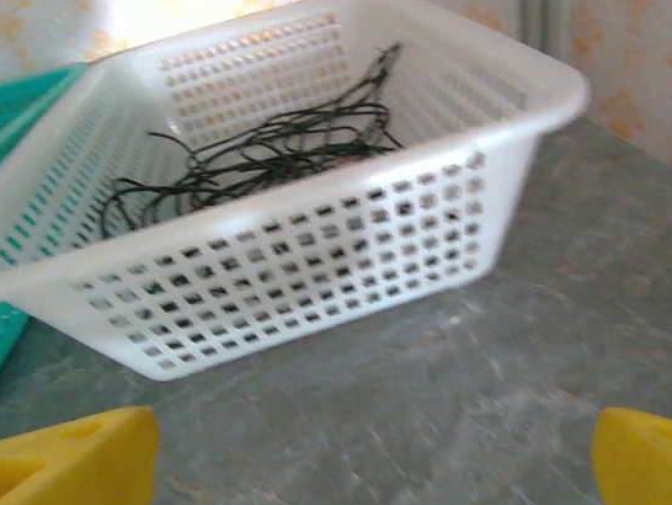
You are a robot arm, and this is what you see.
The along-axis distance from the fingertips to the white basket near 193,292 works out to 10 cm.
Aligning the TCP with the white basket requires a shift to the left.
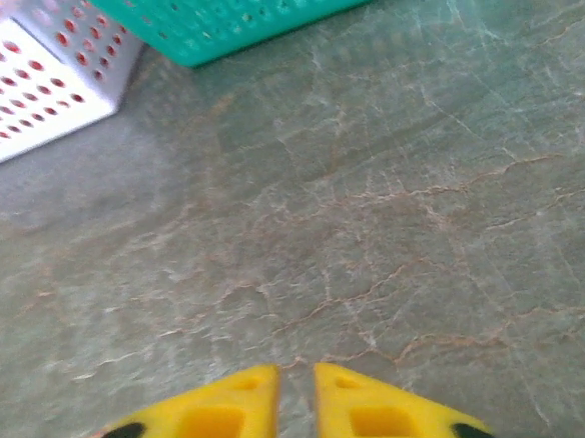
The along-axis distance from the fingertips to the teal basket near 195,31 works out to 19 cm.
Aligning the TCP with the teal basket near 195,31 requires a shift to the left.
